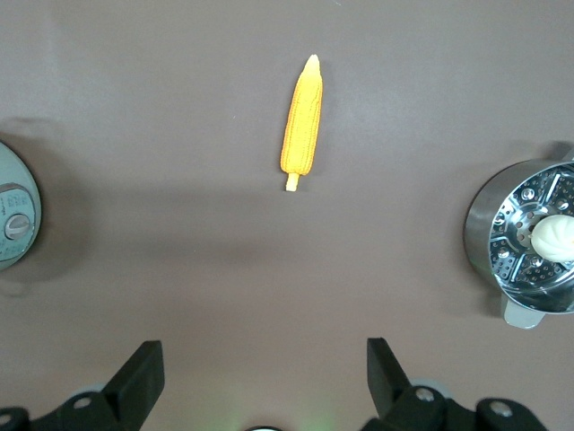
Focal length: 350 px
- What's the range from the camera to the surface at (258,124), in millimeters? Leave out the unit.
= 571
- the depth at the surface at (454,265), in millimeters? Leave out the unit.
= 608
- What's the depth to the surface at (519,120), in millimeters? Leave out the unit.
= 558
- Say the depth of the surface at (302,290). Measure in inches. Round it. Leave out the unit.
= 25
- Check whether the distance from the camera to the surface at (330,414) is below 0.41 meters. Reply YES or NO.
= NO
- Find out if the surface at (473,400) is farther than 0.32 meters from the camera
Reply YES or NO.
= YES
